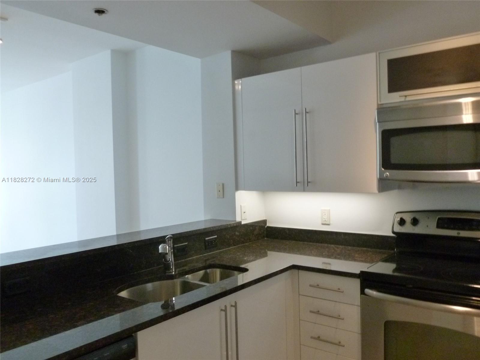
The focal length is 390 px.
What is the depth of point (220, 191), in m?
2.969
